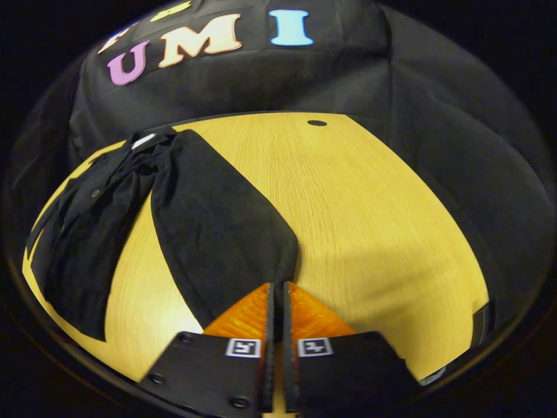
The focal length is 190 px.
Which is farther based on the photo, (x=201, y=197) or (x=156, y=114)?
(x=156, y=114)

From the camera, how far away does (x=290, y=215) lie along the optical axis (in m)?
0.210

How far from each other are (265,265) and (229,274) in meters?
0.035

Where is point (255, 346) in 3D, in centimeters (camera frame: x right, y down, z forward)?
(-1.0, 6.5, 5.9)

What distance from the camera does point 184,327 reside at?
0.389 feet

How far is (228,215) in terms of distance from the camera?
0.693 feet

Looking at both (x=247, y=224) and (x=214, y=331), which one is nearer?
(x=214, y=331)

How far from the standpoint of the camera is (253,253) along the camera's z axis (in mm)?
175

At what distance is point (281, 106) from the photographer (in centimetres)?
71.0

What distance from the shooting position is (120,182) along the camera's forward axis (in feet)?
0.892

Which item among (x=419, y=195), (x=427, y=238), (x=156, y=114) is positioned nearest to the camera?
(x=427, y=238)

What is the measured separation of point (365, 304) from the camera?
13.6cm

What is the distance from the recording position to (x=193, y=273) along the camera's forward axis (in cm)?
16.0

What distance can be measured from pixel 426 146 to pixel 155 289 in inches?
34.52

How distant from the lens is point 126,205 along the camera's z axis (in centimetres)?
22.2

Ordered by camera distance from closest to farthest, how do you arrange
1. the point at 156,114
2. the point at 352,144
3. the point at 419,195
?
the point at 419,195 → the point at 352,144 → the point at 156,114

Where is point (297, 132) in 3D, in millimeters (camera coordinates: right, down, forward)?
(44, -197, 398)

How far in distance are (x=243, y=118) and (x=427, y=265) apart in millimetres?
580

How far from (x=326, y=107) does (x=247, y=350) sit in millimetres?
892

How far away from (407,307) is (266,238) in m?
0.165

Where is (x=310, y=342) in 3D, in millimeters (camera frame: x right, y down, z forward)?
(14, 63, 61)

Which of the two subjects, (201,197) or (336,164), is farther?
(336,164)

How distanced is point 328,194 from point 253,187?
0.097m
